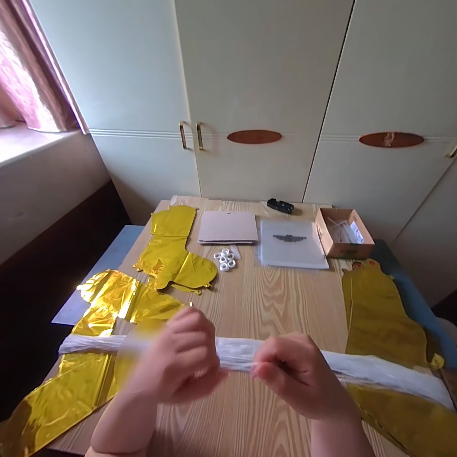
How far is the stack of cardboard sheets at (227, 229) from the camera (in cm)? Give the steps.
Edge pixels: (199, 227), (256, 227)
Real span ≈ 21.8 cm
Span in the image = 256 - 199 = 57 px
Focal length ≈ 200 px
Distance from the camera = focal length · real span / span in the image = 200 · 21.8 / 57 = 76.5 cm
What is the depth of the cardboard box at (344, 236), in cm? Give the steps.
Edge pixels: (319, 237), (372, 237)
Real span ≈ 17.9 cm
Span in the image = 372 - 319 = 53 px
Distance from the camera = focal length · real span / span in the image = 200 · 17.9 / 53 = 67.5 cm
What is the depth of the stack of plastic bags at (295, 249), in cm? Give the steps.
Edge pixels: (259, 248), (323, 248)
Real span ≈ 22.1 cm
Span in the image = 323 - 259 = 64 px
Distance from the camera = focal length · real span / span in the image = 200 · 22.1 / 64 = 69.1 cm
